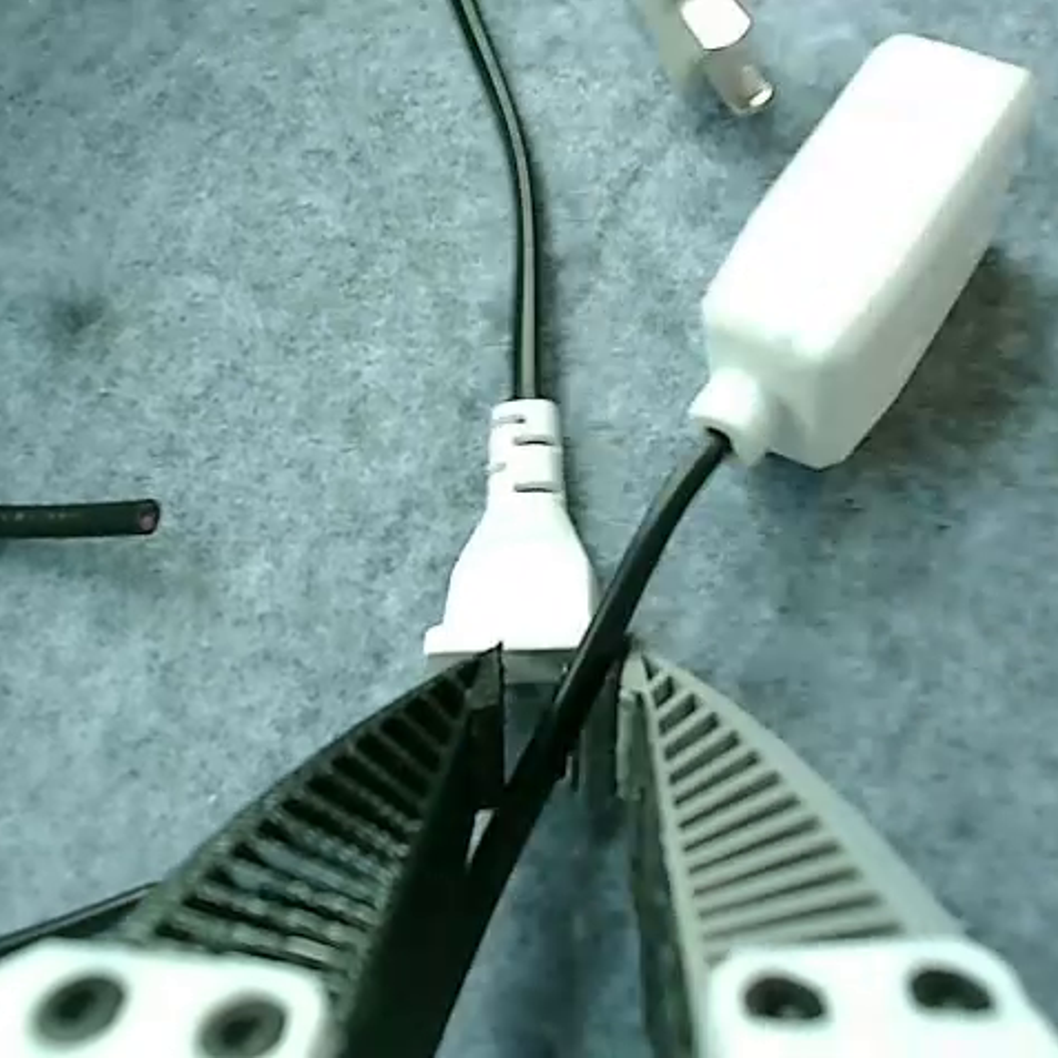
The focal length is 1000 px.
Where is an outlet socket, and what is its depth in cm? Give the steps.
Position in the image: (863, 236)
Edge pixels: (734, 453), (978, 53)
Span in pixels = √((978 − 734)² + (453 − 53)²) = 469 px
Physical span ≈ 5.4 cm
Depth = focal length × physical span / span in pixels = 1000 × 5.4 / 469 = 11.5 cm
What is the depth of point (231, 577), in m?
0.145
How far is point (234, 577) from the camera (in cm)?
14.5
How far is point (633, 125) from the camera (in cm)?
15.9
